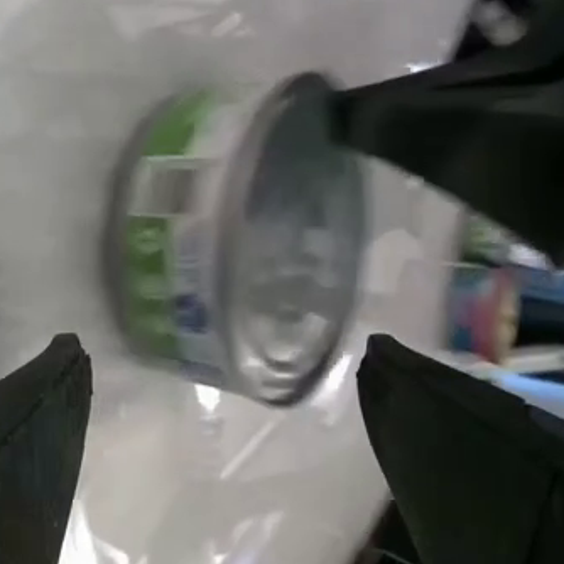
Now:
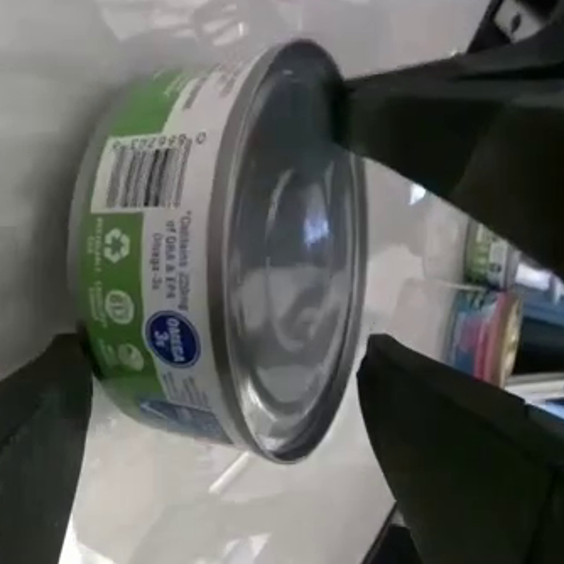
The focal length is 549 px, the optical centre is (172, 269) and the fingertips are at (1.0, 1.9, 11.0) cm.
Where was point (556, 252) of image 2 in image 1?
[534, 236]
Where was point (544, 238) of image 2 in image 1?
[525, 225]
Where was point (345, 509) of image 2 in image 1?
[349, 481]
